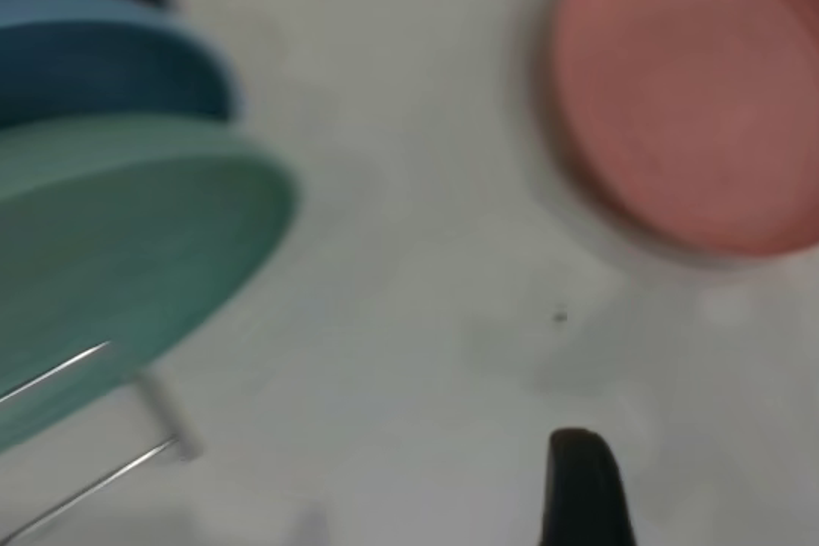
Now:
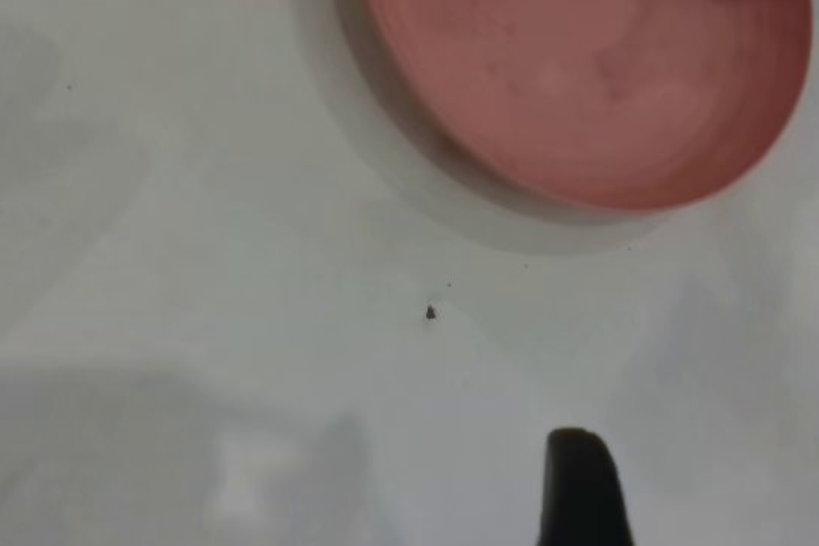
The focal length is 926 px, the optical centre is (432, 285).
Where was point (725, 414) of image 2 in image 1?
[798, 440]
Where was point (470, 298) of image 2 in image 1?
[598, 314]
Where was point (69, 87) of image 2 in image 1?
[334, 128]
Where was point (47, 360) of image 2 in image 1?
[300, 306]
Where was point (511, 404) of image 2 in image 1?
[623, 399]
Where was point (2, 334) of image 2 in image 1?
[273, 284]
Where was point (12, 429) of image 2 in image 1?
[272, 349]
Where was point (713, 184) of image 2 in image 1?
[796, 249]
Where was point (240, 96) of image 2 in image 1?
[445, 147]
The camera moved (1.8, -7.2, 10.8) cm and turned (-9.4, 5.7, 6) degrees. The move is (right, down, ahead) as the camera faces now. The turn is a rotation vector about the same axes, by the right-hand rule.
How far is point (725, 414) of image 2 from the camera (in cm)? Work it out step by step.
Same point in image 1: (798, 440)
Lens distortion: small
Without the rotation = (798, 440) rotated by (9.4, -5.7, -6) degrees = (698, 252)
Disparity in y = 252 - 414 = -162 px
Pixels from centre = 252 - 285 = -33 px
Depth = (focal length * move down - pixels from centre * move ahead) / disparity = (926 * (-7.2) - (-33) * 10.8) / (-162) = (-6667.2 - (-356.4)) / (-162) = -6310.8 / (-162) = 39.0 cm
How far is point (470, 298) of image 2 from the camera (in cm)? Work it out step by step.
Same point in image 1: (598, 314)
Lens distortion: small
Without the rotation = (598, 314) rotated by (9.4, -5.7, -6) degrees = (500, 149)
Disparity in y = 149 - 298 = -149 px
Pixels from centre = 149 - 285 = -136 px
Depth = (focal length * move down - pixels from centre * move ahead) / disparity = (926 * (-7.2) - (-136) * 10.8) / (-149) = (-6667.2 - (-1468.8)) / (-149) = -5198.4 / (-149) = 34.9 cm
